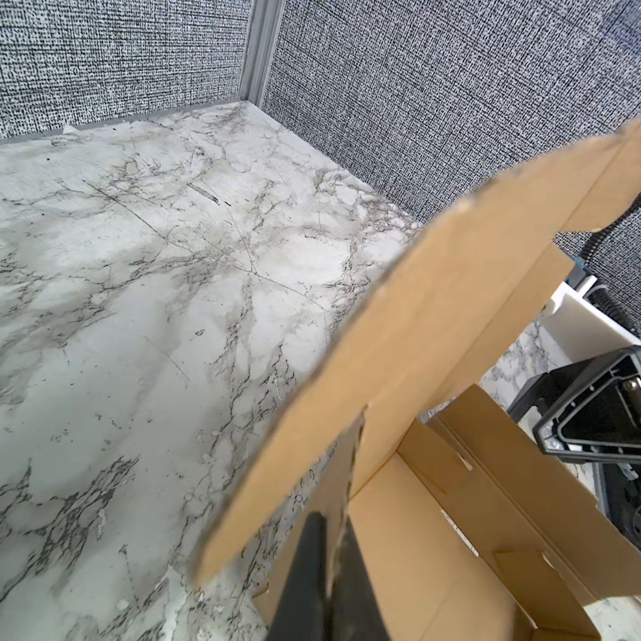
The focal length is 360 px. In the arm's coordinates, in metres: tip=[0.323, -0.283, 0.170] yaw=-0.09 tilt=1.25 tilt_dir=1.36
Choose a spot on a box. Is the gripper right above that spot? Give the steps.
Box: pixel (503, 577)
Going straight down, the gripper lands at: (215, 624)
Offset right in the image ≈ 0.210 m
Offset up in the image ≈ 0.033 m
Image right, in the arm's axes = (cos(yaw), sin(yaw)) = (cos(-0.09), sin(-0.09)) = (0.996, -0.090)
Image up, in the arm's axes = (-sin(yaw), cos(yaw)) = (0.090, 0.996)
Move = offset right × image right + offset up × image up = 0.210 × (0.996, -0.090) + 0.033 × (0.090, 0.996) = (0.212, 0.014) m
New position = tip + move = (0.323, -0.283) + (0.212, 0.014) = (0.535, -0.269) m
Length of the move = √(0.212² + 0.014²) = 0.212 m
Lined up (within 0.02 m)? 0.212 ≥ 0.02, so no
